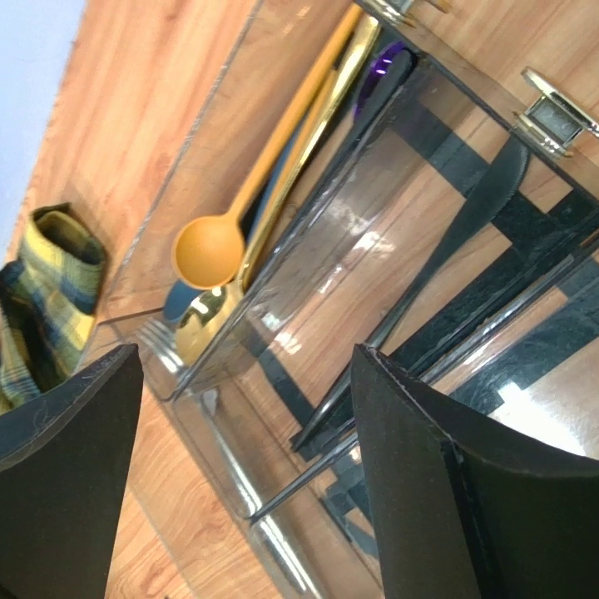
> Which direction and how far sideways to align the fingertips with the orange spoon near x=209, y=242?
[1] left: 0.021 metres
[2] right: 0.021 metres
[1] left: 0.021 metres
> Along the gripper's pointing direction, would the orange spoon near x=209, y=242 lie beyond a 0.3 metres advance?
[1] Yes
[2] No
[2] No
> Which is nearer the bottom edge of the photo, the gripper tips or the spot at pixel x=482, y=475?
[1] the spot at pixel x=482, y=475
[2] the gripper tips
[1] the spot at pixel x=482, y=475
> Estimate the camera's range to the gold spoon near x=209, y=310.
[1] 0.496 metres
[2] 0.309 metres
[2] 0.309 metres
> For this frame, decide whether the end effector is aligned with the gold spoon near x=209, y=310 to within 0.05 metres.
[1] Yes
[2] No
[2] No
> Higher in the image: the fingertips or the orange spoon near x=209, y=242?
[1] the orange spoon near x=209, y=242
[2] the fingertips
[1] the orange spoon near x=209, y=242
